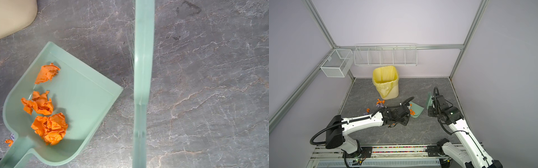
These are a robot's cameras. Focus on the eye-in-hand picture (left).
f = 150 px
camera to the surface at <207, 59> distance pls
=> 29.2 centimetres
How far does the surface at <258, 124> lie from the point of view of this shot?
=> 25.7 centimetres
The surface at <86, 133> nearer to the lens than the surface at <256, 124>? (Y/N)
=> Y
Quick one: depth of the surface at <163, 102>?
=> 29.2 centimetres
So is the surface at <164, 106> further from the camera than 10 centimetres, would you say? (Y/N)
=> Y
Report the depth value at the surface at <76, 21>.
=> 35.9 centimetres
